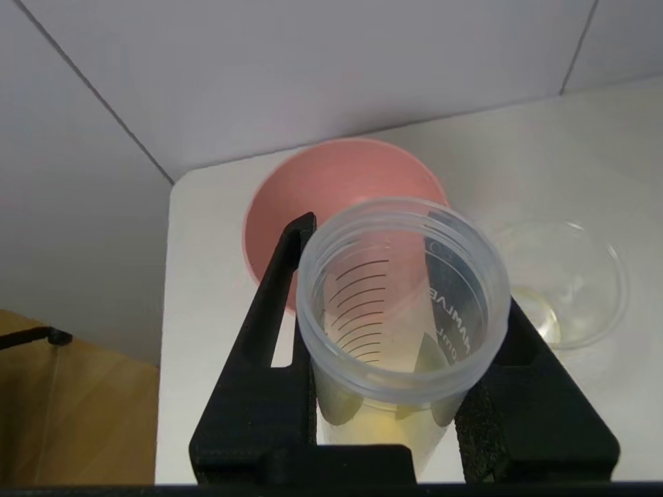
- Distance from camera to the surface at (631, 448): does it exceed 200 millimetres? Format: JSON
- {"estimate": true}
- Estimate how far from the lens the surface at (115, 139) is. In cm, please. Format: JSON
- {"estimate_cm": 40.2}
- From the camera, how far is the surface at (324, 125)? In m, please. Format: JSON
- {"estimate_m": 0.425}
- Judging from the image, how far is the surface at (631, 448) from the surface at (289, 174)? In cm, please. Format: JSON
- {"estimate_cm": 31.1}
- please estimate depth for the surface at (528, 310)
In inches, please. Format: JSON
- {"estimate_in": 13.4}
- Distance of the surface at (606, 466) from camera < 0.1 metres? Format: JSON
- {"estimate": true}
